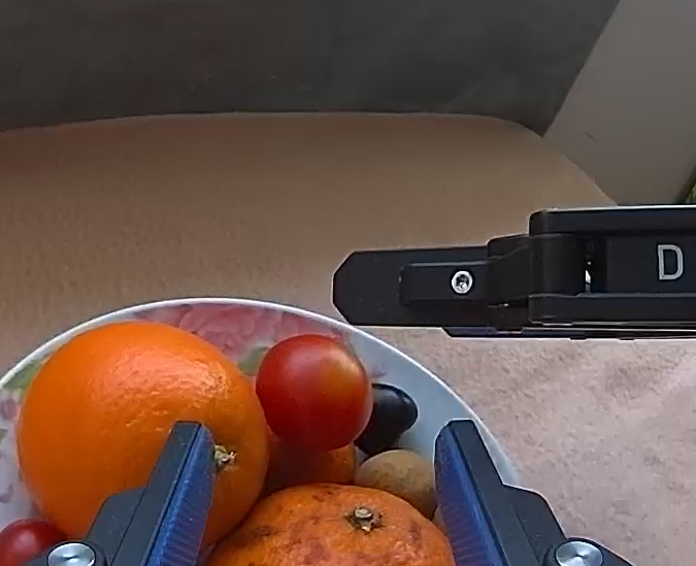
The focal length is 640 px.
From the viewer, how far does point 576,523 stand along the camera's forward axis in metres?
0.229

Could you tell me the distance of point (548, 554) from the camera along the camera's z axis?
0.079m

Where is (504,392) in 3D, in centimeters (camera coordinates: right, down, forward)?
(7.0, 4.9, 27.5)

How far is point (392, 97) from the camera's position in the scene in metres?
0.409

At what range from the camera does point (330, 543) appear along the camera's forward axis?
0.452 ft

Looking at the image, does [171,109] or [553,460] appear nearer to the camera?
[553,460]

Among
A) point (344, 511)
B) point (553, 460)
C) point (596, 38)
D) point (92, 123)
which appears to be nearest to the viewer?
point (344, 511)

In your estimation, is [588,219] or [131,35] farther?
[131,35]

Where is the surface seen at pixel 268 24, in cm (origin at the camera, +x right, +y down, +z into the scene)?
(-4.2, -13.9, 31.9)

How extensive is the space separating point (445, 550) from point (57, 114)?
0.269 m

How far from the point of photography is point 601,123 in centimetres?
53.9

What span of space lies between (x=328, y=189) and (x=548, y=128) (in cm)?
25.4

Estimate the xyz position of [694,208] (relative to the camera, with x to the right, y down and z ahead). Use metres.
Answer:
(0.058, -0.012, 0.095)

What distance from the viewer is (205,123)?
0.344 meters

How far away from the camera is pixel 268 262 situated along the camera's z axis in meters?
0.294

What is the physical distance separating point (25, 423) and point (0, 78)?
188mm

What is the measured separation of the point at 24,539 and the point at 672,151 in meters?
0.706

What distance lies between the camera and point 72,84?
280 mm

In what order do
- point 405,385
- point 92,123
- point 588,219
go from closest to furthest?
point 588,219
point 405,385
point 92,123

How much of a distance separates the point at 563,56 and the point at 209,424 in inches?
16.48

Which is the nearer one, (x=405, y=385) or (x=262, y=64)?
(x=405, y=385)

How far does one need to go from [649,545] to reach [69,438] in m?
0.225

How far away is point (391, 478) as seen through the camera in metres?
0.188
